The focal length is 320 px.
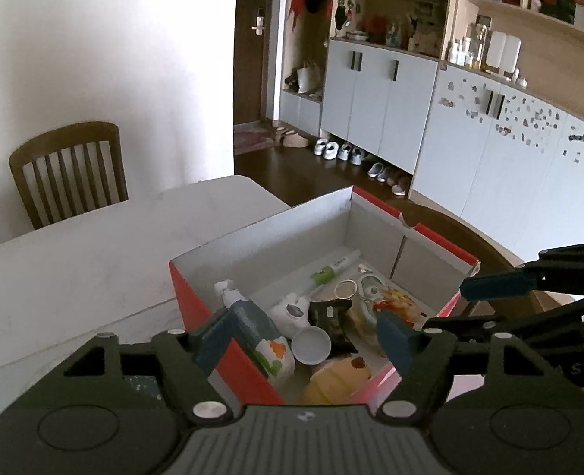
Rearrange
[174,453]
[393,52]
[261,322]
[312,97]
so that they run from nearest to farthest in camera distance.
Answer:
[174,453] → [261,322] → [393,52] → [312,97]

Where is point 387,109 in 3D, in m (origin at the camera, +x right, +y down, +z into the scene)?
(0.644, -0.867, 2.004)

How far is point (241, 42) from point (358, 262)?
9.333 ft

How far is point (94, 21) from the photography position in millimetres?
759

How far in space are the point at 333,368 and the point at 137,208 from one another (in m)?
0.468

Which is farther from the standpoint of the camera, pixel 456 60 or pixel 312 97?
pixel 312 97

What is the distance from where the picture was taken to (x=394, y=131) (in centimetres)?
202.7

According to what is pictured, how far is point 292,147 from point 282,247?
2484mm

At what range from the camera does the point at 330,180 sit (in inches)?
91.63

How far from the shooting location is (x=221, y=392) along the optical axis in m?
0.305

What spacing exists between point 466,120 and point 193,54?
4.811 feet

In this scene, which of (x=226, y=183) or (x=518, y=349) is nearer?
(x=518, y=349)

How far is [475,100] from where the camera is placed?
1.470 m

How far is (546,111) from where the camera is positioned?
1.148 metres

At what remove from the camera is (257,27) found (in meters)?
2.567

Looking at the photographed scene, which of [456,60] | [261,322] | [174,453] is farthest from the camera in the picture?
[456,60]

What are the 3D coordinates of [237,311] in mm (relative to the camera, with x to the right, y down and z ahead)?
(-51, 67, 287)

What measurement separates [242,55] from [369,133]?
4.845 ft

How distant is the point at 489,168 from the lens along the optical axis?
5.083 feet

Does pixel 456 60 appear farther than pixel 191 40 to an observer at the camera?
Yes

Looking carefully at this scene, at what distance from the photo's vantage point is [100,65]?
872mm

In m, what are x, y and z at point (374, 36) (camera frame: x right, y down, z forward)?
(0.645, -1.617, 2.166)

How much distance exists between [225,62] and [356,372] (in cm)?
125.0
